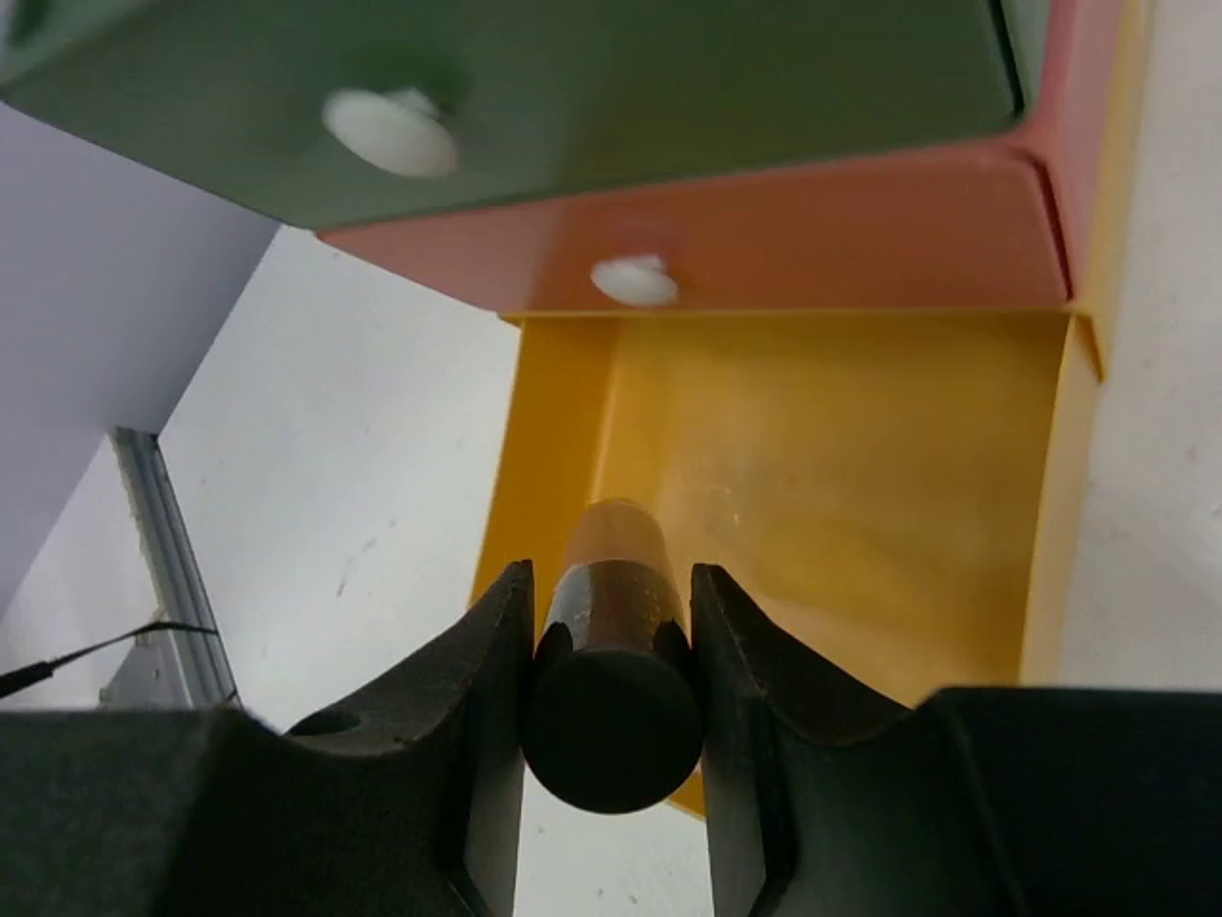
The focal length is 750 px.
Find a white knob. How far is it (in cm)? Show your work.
Pixel: (392, 132)
Edges: (333, 133), (449, 133)
Size in the image = 449 − 333 = 116 px
Real size ≈ 2.0 cm
Distance from the camera = focal length × real size ÷ size in the image = 750 × 2.0 ÷ 116 = 12.9 cm
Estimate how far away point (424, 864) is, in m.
0.064
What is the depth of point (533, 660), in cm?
12.3
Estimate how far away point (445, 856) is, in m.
0.071
